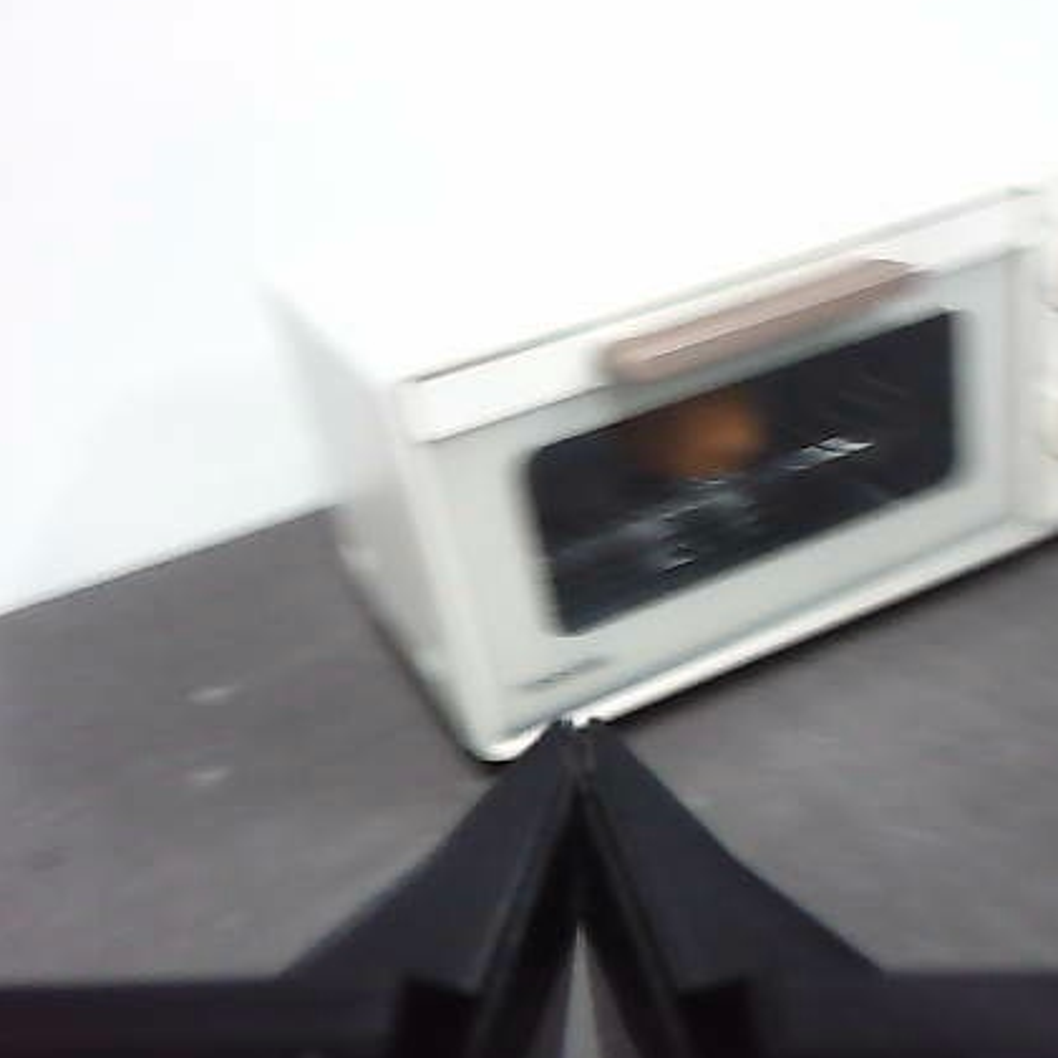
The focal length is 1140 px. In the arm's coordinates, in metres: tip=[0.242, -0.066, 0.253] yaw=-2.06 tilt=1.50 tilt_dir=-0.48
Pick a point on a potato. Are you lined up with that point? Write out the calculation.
Potato: at (696, 437)
Going straight down, the gripper lands: below the image
Offset right in the image ≈ 0.035 m
Offset up in the image ≈ 0.334 m
Image right, in the arm's axes = (cos(yaw), sin(yaw)) = (cos(-2.06), sin(-2.06)) = (-0.470, -0.883)
Image up, in the arm's axes = (-sin(yaw), cos(yaw)) = (0.883, -0.470)
Move = offset right * image right + offset up * image up = 0.035 * (-0.470, -0.883) + 0.334 * (0.883, -0.470) = (0.278, -0.188) m
Target = tip + move = (0.242, -0.066) + (0.278, -0.188) = (0.520, -0.254) m
Distance to move = sqrt(0.278^2 + (-0.188)^2) = 0.336 m
Lined up (within 0.02 m)? 0.336 >= 0.02, so no
